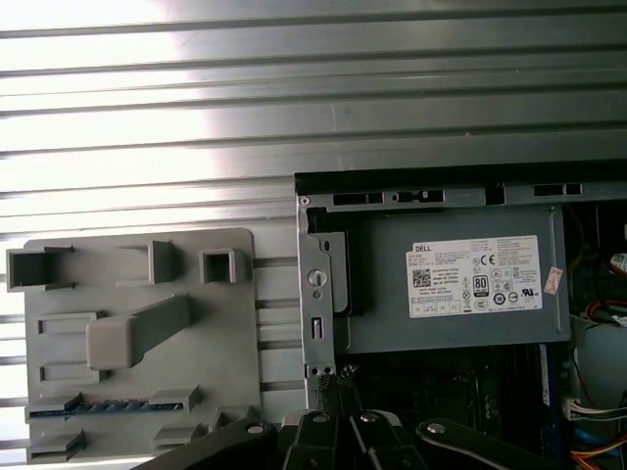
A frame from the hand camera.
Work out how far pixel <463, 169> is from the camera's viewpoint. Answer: roughly 8.3 inches
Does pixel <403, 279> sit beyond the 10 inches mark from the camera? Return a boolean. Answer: false
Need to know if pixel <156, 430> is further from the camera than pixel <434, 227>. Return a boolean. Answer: true
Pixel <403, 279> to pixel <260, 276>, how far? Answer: roughly 7.3 inches
